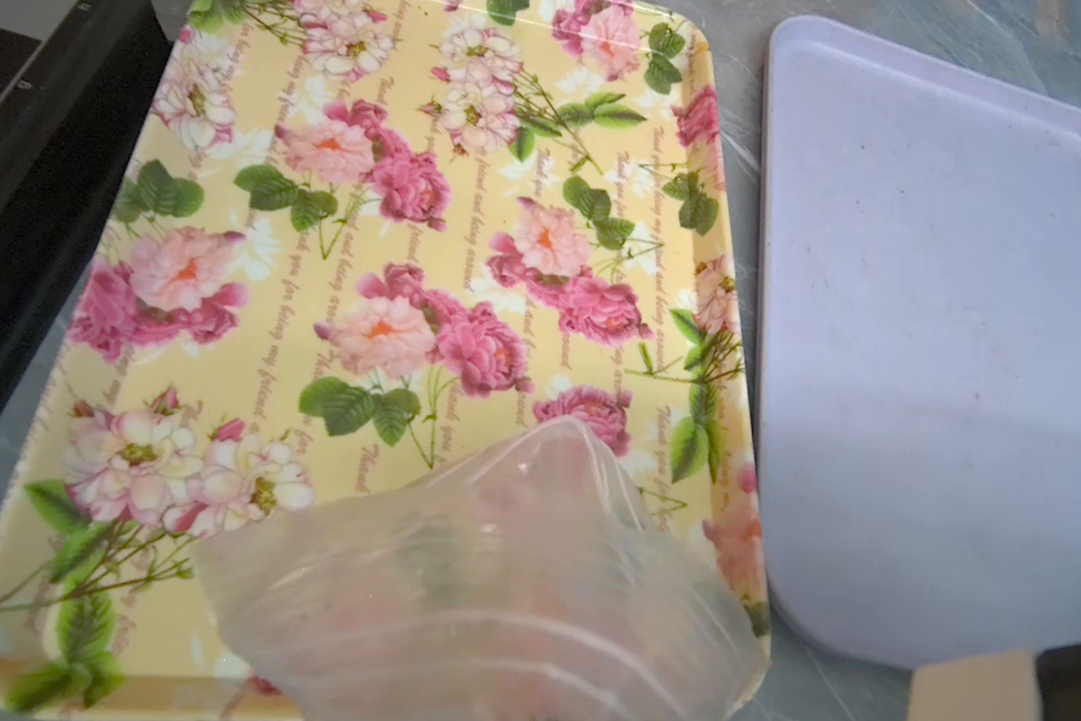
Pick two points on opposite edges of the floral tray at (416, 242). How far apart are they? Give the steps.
Real size: about 22.0 cm
Opposite edges: (67, 337), (733, 276)
Apparent size = sqrt((733 - 67)^2 + (337 - 276)^2) = 669 px
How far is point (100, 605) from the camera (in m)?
0.17
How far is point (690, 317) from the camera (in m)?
0.25
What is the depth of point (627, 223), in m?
0.26
